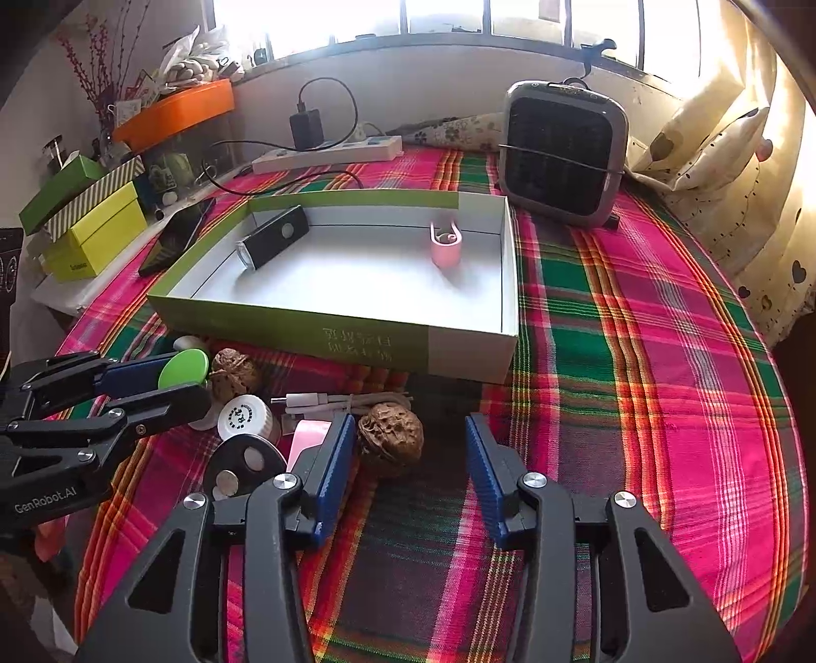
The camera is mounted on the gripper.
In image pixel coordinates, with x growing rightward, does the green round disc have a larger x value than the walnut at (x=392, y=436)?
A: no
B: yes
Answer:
A: no
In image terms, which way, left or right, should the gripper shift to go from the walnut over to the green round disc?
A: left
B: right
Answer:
A: left
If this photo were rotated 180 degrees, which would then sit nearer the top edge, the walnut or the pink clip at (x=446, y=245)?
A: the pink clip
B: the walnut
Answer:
B: the walnut
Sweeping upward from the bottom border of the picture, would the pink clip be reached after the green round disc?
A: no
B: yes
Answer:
B: yes
